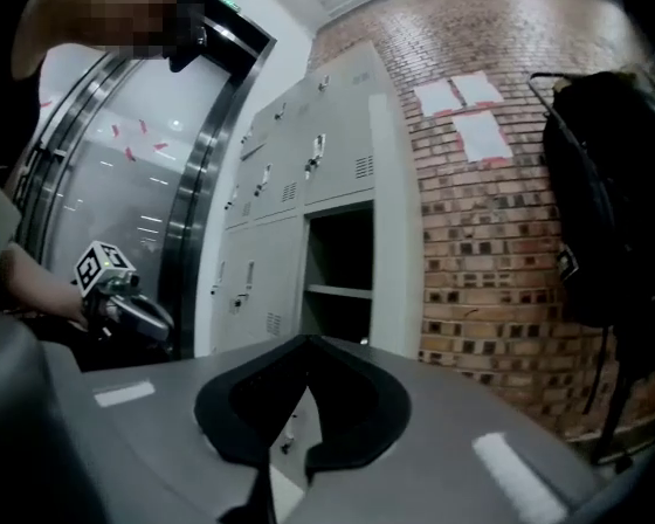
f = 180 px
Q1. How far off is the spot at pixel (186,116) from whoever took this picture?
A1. Roughly 75.4 cm.

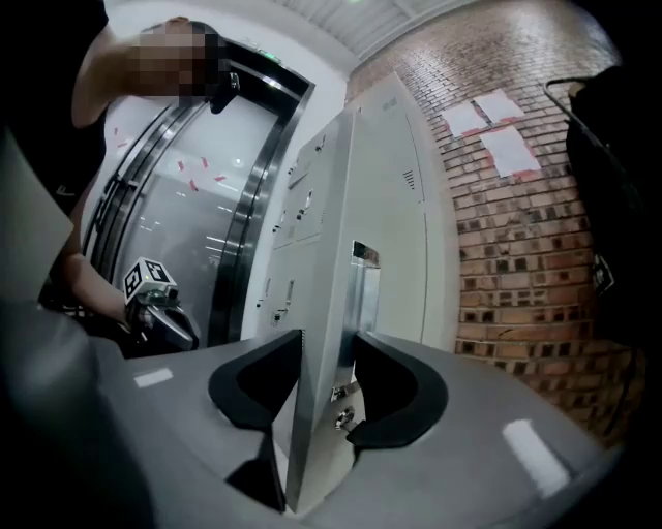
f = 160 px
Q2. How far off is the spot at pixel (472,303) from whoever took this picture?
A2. Roughly 46.1 cm.

